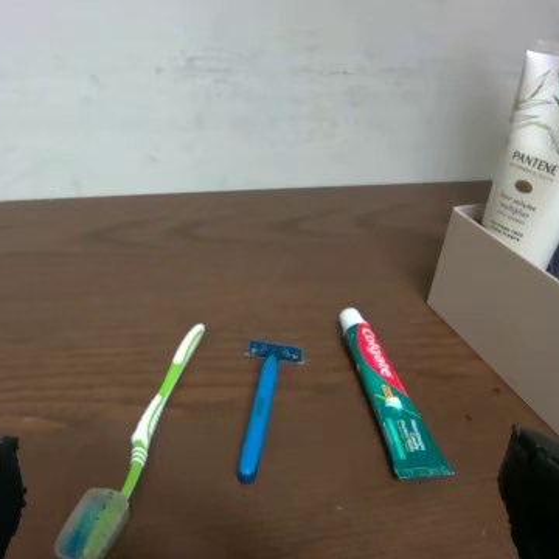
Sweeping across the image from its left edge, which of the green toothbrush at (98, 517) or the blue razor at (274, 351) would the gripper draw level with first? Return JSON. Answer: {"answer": "the green toothbrush"}
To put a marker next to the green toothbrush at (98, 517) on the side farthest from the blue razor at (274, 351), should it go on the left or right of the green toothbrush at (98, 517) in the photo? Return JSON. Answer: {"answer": "left"}
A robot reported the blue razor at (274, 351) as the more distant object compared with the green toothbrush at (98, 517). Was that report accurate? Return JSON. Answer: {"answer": "yes"}
